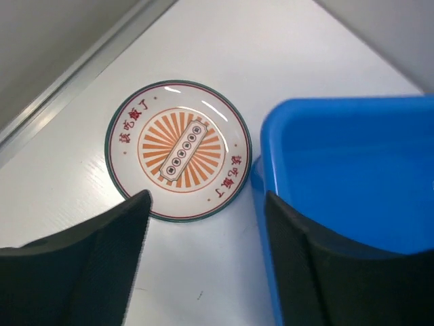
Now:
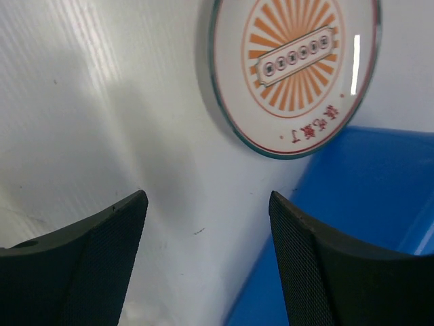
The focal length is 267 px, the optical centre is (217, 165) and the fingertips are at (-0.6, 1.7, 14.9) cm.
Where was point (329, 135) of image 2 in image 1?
[243, 174]
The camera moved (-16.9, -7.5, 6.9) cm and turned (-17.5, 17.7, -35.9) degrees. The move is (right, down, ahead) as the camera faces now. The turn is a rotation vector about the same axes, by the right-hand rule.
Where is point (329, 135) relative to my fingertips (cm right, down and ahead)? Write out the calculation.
Match in image 1: (243, 174)
Lens distortion: small
Corrected for the turn = (243, 174) rotated by (17.5, -17.7, 35.9) degrees = (179, 83)
Shift in x = 179 - 329 = -150 px
Pixels from centre = 179 - 217 = -38 px
Depth = (focal length × move right - pixels from centre × move ahead) / shift = (267 × (-16.9) - (-38) × 6.9) / (-150) = (-4512.3 - (-262.2)) / (-150) = -4250.1 / (-150) = 28.3 cm
Right of the camera = (x - centre x) × depth / focal length = (329 - 217) × 28.3 / 267 = 11.9 cm
Down from the camera = (y - centre y) × depth / focal length = (135 - 165) × 28.3 / 267 = -3.2 cm
Offset = (right, down, depth) - fingertips = (11.9, -3.2, 28.3) - (-0.6, 1.7, 14.9) = (12.5, -4.9, 13.4) cm
Would the fingertips close on that exact spot? no
